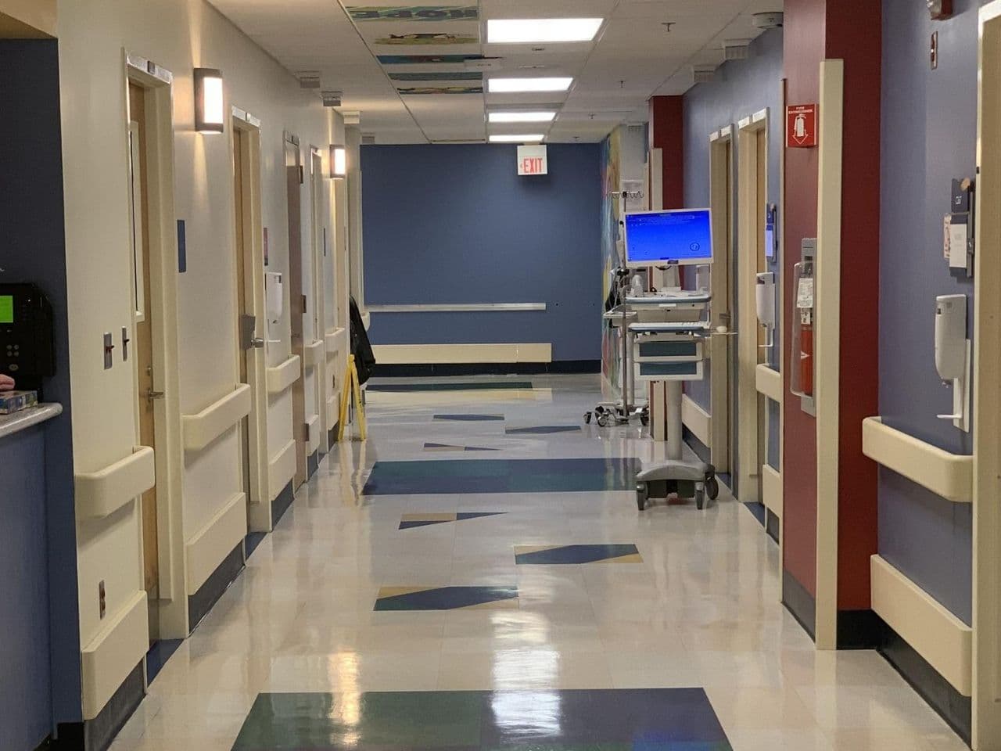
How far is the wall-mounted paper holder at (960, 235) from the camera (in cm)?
412.9
